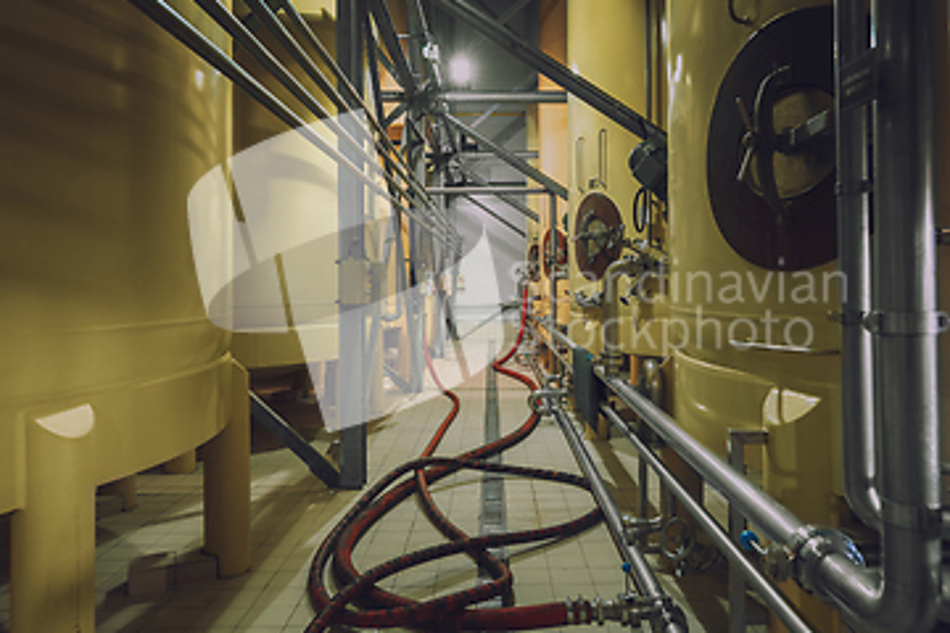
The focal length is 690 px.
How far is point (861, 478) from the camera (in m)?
1.45
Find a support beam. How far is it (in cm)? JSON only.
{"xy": [54, 568], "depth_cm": 170.4}
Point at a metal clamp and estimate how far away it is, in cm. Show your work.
Pixel: (906, 323)
Edge pixels: (864, 323), (948, 323)
Apparent span = 948 - 864 = 84 px
Physical span: about 16.2 cm
Distance from the camera = focal length * physical span / apparent span = 690 * 16.2 / 84 = 133.1 cm
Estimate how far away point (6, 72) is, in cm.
164.3
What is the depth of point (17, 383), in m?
1.66
